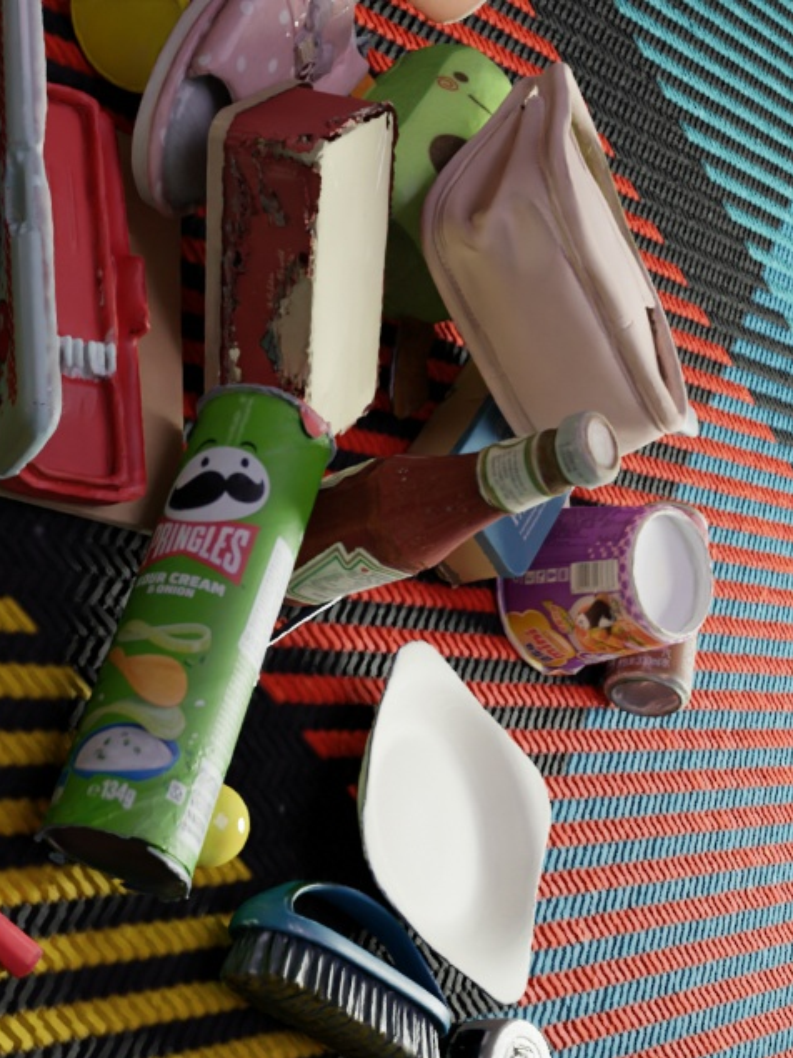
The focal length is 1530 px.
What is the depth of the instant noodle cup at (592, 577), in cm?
95.1
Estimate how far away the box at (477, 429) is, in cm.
92.8
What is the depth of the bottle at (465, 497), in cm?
74.2
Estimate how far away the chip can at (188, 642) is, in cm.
69.4
